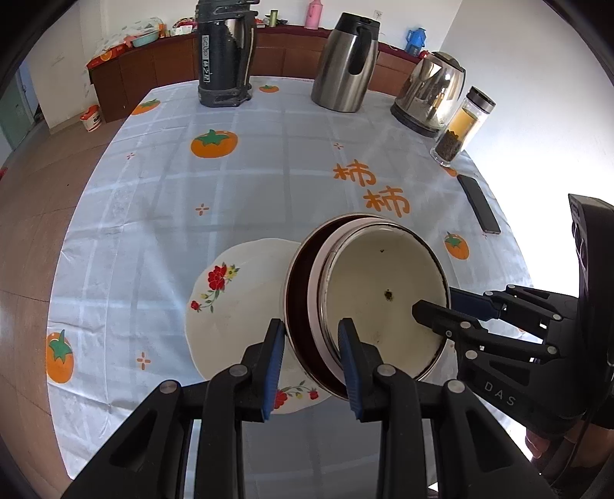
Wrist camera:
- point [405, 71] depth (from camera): 160 centimetres.
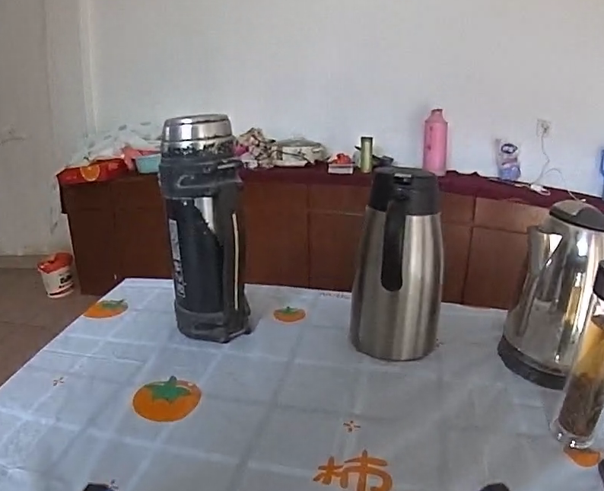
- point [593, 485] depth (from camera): 39 centimetres.
